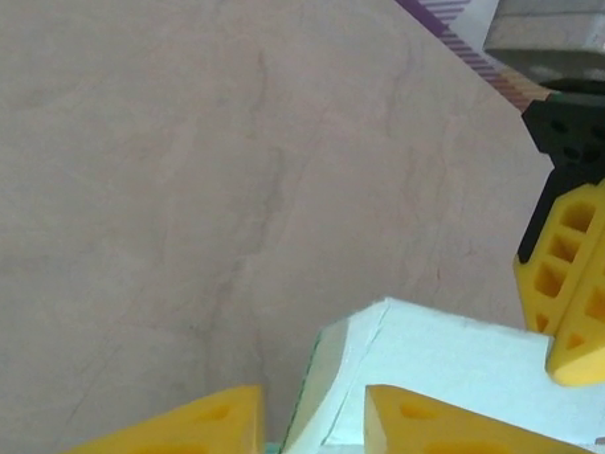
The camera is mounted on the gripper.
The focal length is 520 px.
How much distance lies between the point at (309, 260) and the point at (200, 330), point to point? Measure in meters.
About 0.089 m, straight-line.
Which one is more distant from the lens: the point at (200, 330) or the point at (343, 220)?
The point at (343, 220) sits farther back.
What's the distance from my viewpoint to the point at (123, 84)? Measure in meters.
Roughly 0.334 m.
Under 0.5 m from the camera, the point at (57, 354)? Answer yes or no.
Yes.
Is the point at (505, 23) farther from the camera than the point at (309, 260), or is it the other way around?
I'd go with the point at (309, 260).
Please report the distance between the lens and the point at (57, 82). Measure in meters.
About 0.310 m.
